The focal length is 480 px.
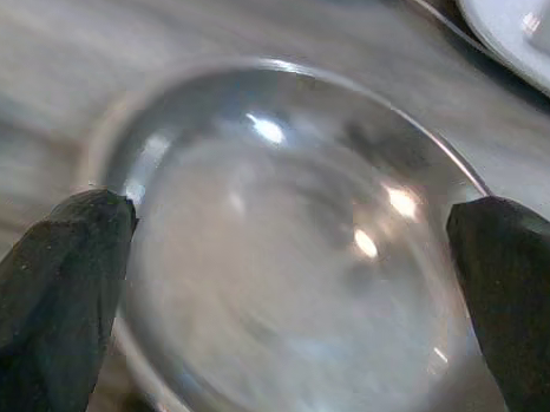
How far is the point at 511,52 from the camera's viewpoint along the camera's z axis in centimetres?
29.0

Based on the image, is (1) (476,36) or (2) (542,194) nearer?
(2) (542,194)

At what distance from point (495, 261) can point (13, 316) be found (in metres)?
0.076

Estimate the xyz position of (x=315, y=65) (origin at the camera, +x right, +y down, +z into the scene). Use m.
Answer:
(0.022, -0.075, 0.254)

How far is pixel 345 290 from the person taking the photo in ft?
0.591

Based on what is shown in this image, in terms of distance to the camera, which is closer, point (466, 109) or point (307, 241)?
point (307, 241)

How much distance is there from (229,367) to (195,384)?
0.043ft

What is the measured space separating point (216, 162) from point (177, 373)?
8.4 centimetres

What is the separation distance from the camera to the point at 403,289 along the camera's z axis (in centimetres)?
19.1

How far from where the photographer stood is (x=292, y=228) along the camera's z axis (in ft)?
0.612

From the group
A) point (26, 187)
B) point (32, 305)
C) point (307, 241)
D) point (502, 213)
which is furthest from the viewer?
point (307, 241)

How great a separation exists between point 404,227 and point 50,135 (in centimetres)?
14.6

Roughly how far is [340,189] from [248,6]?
126 millimetres

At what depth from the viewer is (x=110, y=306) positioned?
84mm

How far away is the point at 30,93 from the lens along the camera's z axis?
6.80 inches

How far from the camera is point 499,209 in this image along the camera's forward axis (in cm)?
9.1

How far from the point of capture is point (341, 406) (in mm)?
155

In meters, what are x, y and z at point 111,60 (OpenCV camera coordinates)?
(-0.071, -0.063, 0.200)

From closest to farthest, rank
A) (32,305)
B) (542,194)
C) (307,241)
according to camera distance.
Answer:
(32,305) < (307,241) < (542,194)

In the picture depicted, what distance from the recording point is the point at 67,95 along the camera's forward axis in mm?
179

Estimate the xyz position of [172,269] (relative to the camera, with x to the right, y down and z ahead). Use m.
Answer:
(-0.034, 0.021, 0.158)

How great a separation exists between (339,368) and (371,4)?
244 millimetres

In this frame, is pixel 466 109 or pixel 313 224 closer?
pixel 313 224
